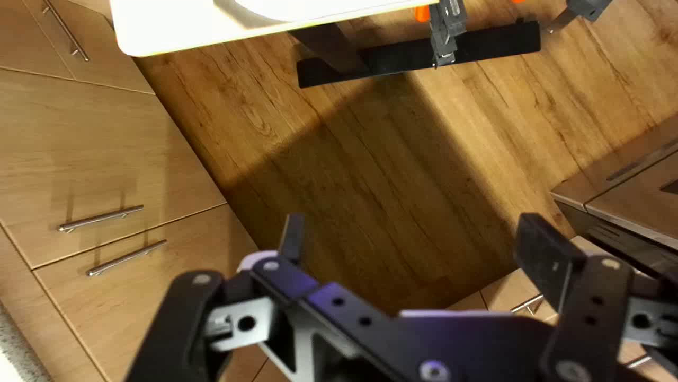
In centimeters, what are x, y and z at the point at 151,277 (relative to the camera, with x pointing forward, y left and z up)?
(83.0, 40.6, -18.2)

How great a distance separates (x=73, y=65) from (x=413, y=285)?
116.5cm

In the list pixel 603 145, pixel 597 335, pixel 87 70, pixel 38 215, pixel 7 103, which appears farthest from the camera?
pixel 603 145

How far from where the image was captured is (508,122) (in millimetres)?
1207

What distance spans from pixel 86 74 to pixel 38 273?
0.614 meters

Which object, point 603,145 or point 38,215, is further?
point 603,145

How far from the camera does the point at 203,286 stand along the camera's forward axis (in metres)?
0.105

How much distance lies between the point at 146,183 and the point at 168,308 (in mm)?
1015

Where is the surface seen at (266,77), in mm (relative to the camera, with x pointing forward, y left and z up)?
(1326, 256, 391)

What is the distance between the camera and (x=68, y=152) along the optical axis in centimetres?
81.0

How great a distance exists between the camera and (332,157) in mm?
1317

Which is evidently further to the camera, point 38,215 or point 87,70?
point 87,70

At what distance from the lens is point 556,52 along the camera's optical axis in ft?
3.801

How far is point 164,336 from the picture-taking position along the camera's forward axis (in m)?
0.087

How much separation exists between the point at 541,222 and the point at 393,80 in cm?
116.7

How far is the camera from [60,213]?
712 mm

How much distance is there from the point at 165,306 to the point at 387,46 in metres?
1.193

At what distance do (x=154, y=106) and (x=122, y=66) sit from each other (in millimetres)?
143

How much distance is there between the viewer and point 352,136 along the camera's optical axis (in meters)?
1.297

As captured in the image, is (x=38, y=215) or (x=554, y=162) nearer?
(x=38, y=215)

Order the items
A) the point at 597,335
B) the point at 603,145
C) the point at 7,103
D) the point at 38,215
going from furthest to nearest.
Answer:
the point at 603,145 → the point at 7,103 → the point at 38,215 → the point at 597,335

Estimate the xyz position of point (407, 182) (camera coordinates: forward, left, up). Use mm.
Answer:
(1283, -218, 32)

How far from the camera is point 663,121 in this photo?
1122 millimetres
